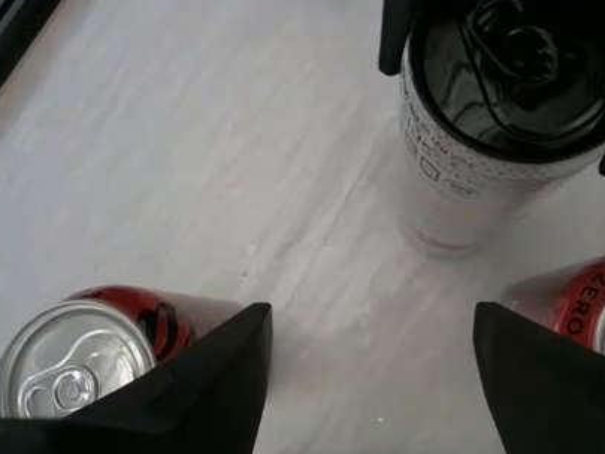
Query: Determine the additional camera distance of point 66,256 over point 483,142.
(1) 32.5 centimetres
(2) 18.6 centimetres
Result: (2) 18.6 centimetres
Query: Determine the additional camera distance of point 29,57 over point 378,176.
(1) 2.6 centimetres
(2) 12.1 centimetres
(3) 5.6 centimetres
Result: (3) 5.6 centimetres
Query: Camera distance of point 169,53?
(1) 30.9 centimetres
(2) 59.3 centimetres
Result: (1) 30.9 centimetres
